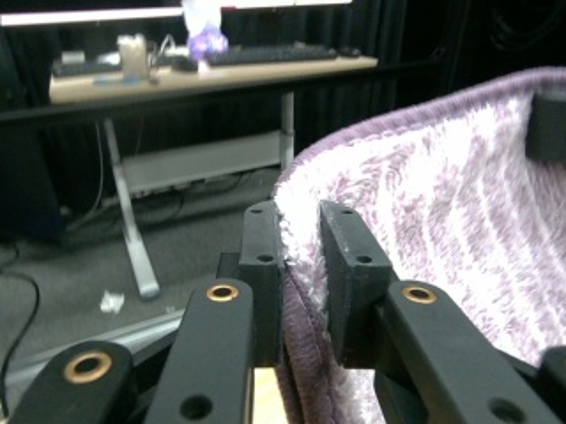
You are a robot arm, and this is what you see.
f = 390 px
Operator: Does the keyboard at (275, 53) sit beyond the 320cm mark from the camera?
Robot: no
Operator: How long would a straight line from the surface at (414, 89) to the towel at (450, 230) be? A rough figure will do.
Robot: They're about 134cm apart.
Operator: Give the depth of the towel at (450, 230) relative to the camera. A rough figure will do.
Robot: Roughly 12cm from the viewpoint.
Operator: am i right that the surface at (255, 64) is further from camera than the surface at (317, 297)
Robot: yes
Operator: Find the depth of the surface at (372, 46). A rough figure will do.
Robot: I'd say 226cm.
Operator: Between the surface at (414, 89) and the surface at (177, 228), how much farther out is the latter? A rough figure will do.
Robot: It's 40cm deeper.
